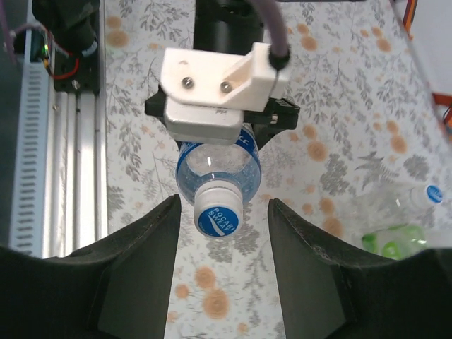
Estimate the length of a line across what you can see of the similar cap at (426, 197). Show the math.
Actual size ≈ 2.7 cm
Opposite edges: (424, 186), (429, 206)
Size in the image = √((429 − 424)² + (206 − 186)²) = 21 px
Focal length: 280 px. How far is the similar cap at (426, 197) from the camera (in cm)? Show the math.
Depth = focal length × actual size ÷ size in the image = 280 × 2.7 ÷ 21 = 36.0 cm
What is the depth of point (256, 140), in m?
0.251
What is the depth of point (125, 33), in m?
0.531
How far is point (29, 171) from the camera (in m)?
0.419
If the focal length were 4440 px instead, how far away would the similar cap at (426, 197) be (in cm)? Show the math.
Depth = focal length × actual size ÷ size in the image = 4440 × 2.7 ÷ 21 = 570.9 cm
